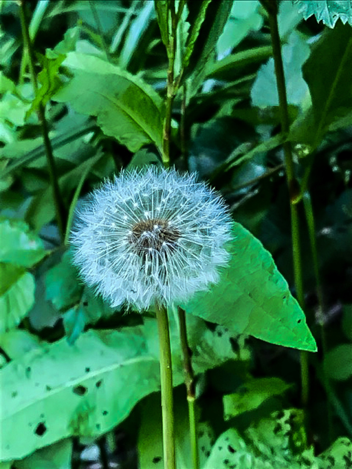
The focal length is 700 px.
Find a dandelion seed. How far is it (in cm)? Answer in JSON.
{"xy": [150, 237], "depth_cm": 19.6}
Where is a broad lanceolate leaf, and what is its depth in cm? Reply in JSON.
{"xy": [254, 297], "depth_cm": 19.4}
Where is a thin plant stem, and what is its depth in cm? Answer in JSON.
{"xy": [319, 299], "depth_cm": 25.8}
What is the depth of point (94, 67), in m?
0.210
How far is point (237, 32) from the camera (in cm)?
26.5
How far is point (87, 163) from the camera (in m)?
0.279
